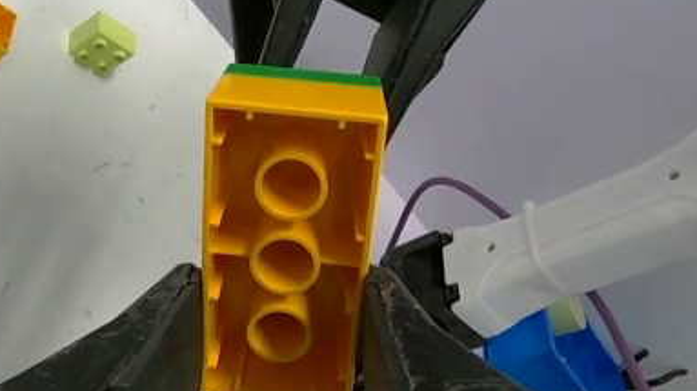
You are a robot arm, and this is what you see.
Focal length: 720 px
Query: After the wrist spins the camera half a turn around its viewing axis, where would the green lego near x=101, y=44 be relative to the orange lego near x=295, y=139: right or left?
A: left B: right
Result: B
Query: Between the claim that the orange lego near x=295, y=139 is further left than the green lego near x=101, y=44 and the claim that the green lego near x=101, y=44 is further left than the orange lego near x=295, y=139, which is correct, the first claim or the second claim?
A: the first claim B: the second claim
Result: B
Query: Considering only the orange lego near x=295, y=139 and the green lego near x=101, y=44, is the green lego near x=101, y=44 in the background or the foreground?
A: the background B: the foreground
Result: A
